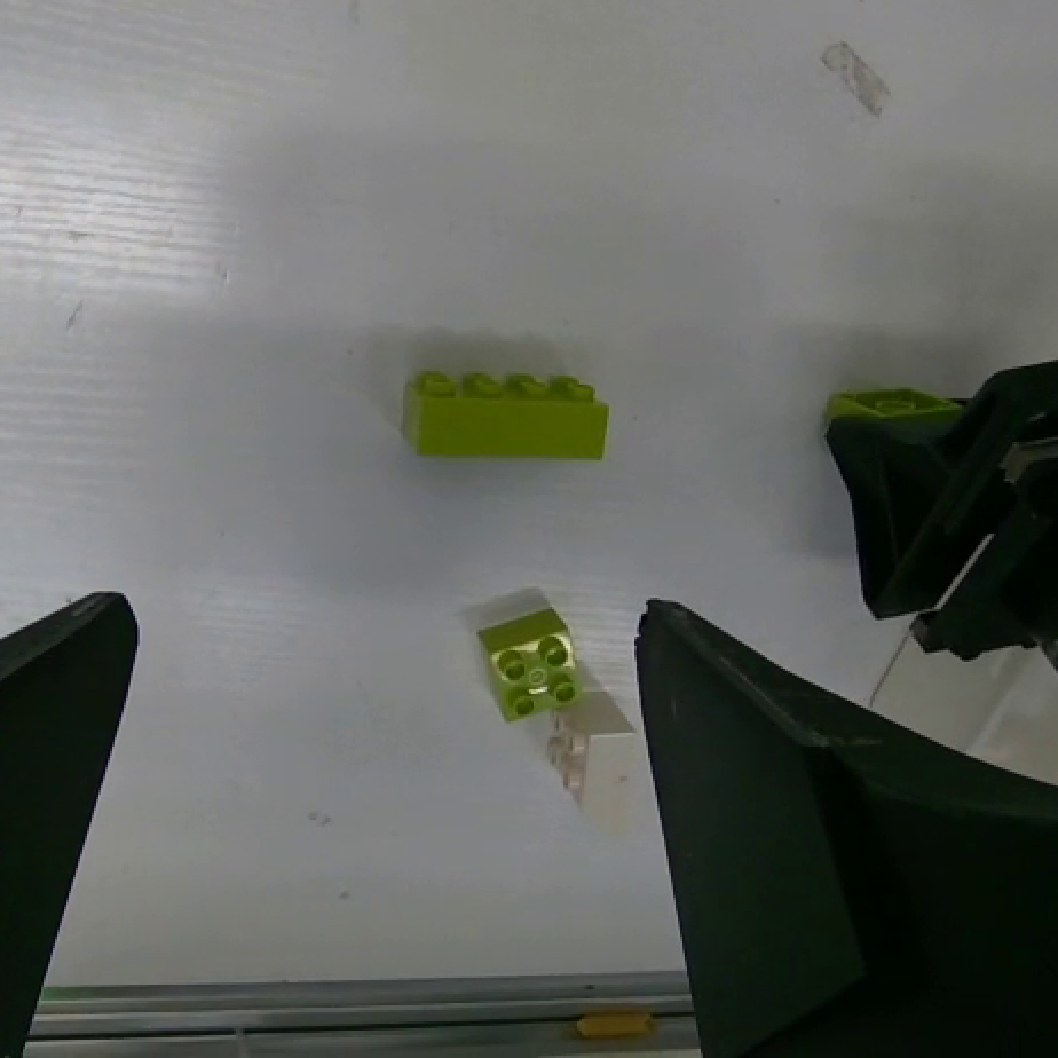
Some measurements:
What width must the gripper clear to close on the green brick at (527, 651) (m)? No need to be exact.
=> 0.03 metres.
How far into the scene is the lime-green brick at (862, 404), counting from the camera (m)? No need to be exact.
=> 0.33 metres.
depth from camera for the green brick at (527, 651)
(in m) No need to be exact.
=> 0.33 metres.
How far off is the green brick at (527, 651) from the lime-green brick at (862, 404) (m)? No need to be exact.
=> 0.15 metres.
